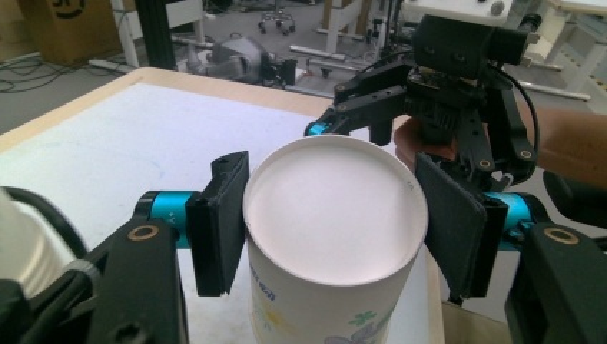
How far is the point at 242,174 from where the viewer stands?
0.313 feet

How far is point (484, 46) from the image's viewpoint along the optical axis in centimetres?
16.2

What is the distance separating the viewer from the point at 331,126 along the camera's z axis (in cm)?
20.3

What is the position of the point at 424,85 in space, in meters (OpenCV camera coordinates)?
(0.077, -0.054, 0.194)

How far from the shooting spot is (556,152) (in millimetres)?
251

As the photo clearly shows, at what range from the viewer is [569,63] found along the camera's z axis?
2657mm

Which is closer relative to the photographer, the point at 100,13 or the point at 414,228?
the point at 414,228

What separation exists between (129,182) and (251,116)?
0.680 feet

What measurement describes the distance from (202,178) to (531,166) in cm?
32.5

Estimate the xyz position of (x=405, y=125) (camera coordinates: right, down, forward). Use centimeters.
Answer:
(8.0, -3.5, 24.0)

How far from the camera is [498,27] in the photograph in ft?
0.525

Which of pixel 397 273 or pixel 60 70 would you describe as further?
pixel 60 70

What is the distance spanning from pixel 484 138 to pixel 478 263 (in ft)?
0.391

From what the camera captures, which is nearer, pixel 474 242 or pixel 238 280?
pixel 474 242

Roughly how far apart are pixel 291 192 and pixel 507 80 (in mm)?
169

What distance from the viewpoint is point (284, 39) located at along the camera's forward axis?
2943 mm

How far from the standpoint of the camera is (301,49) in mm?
2689
